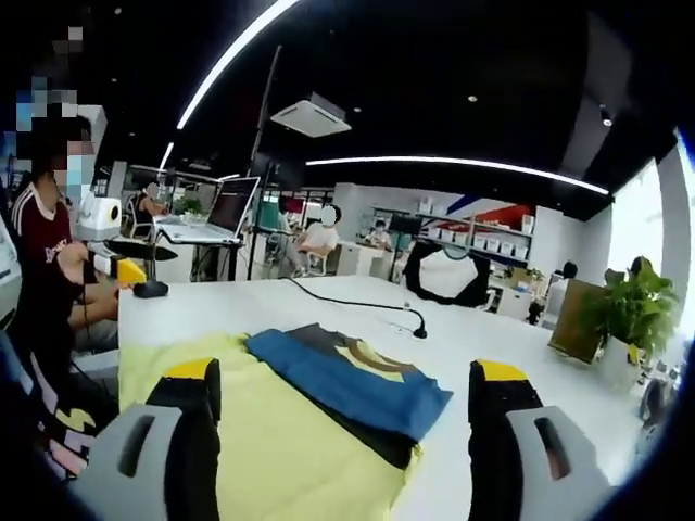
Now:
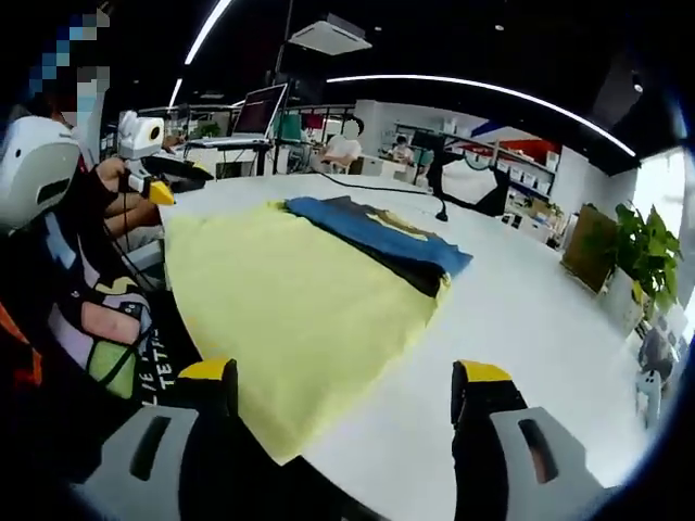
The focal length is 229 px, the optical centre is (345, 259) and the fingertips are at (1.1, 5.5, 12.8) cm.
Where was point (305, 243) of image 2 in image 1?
[264, 403]
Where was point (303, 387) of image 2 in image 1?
out of view
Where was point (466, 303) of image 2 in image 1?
[443, 460]
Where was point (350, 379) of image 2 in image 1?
out of view
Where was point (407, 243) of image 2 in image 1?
[379, 392]
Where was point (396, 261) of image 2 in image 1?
[363, 428]
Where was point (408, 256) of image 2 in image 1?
[377, 424]
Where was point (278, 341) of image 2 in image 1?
out of view
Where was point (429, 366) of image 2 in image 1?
out of view
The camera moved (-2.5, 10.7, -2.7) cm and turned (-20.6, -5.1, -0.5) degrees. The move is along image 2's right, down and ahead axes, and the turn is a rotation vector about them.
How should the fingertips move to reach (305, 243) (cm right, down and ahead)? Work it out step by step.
In image 1: (264, 403)
Lens distortion: too large to triangulate
Depth ≈ 31.0 cm
Right of the camera = (x − centre x) × depth / focal length = (305 − 345) × 31.0 / 229 = -5.4 cm
Down from the camera = (y − centre y) × depth / focal length = (243 − 259) × 31.0 / 229 = -2.2 cm
From the fingertips = (right, down, depth) − fingertips = (-5.4, -2.2, 31.0) − (1.1, 5.5, 12.8) = (-6.5, -7.7, 18.2) cm
Between the fingers? no
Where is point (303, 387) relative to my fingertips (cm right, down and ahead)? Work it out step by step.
In image 1: out of view, so can't triangulate
Depth ≈ 12.8 cm
Right of the camera ≈ -2.7 cm
Down from the camera ≈ 8.2 cm
From the fingertips = (right, down, depth) − fingertips = (-2.7, 8.2, 12.8) − (1.1, 5.5, 12.8) = (-3.8, 2.7, 0.0) cm
Between the fingers? no
